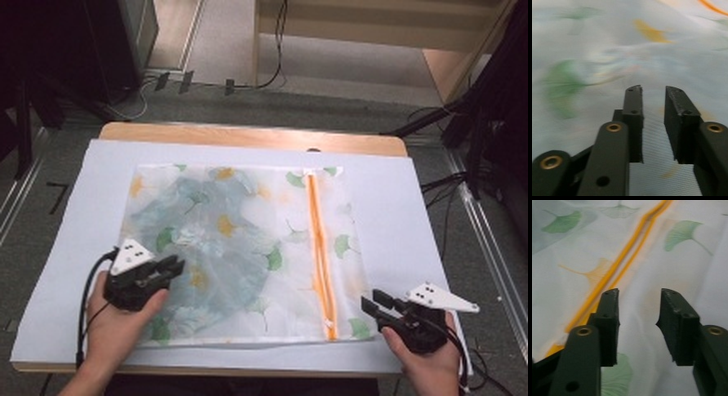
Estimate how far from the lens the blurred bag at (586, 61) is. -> 8 inches
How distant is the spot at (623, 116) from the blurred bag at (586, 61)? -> 6 inches
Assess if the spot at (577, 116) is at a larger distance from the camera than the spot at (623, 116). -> yes
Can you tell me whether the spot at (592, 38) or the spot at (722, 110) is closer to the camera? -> the spot at (722, 110)
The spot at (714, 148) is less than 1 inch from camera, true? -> no
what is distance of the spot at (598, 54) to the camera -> 9 inches
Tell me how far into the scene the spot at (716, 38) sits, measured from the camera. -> 10 inches
